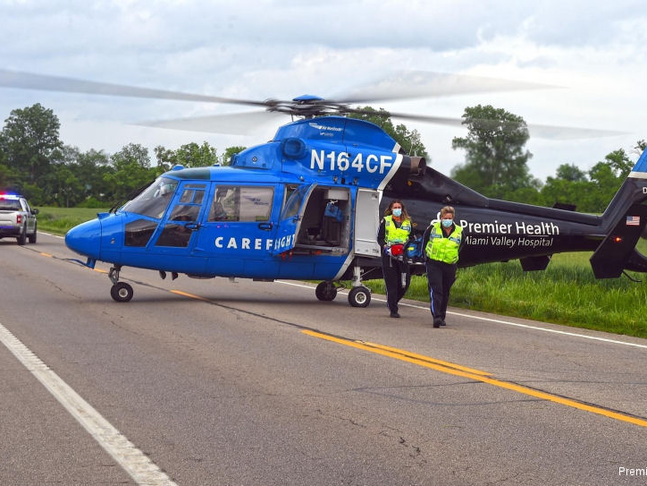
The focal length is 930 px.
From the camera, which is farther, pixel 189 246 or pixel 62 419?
pixel 189 246

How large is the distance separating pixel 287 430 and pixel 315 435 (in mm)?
246

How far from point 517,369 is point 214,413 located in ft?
11.8

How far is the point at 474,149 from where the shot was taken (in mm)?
26945

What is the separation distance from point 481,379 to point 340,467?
332cm

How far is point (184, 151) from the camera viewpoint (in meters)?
45.3

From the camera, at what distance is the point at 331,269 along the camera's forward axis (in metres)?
16.2

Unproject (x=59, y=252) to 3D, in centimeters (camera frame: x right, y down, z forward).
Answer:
(-886, 33, 3147)

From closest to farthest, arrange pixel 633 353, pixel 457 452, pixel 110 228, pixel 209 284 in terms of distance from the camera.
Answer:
pixel 457 452
pixel 633 353
pixel 110 228
pixel 209 284

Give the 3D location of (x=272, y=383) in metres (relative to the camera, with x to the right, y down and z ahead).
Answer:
(-0.47, 1.28, 8.47)

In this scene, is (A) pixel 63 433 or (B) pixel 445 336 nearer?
(A) pixel 63 433

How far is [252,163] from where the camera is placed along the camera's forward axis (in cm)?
1643

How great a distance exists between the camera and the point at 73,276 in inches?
846

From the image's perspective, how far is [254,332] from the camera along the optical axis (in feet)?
39.4

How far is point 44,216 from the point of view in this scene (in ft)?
243

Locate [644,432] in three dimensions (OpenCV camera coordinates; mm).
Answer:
(2321, 1369, 6636)

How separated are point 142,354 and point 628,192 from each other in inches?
409

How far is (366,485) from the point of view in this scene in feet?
17.5

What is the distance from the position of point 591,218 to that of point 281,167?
5668 millimetres

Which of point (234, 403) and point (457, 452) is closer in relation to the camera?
point (457, 452)

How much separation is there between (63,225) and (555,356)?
1975 inches

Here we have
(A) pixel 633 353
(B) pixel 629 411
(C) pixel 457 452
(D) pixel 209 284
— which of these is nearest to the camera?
(C) pixel 457 452

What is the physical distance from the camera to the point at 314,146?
1595 centimetres
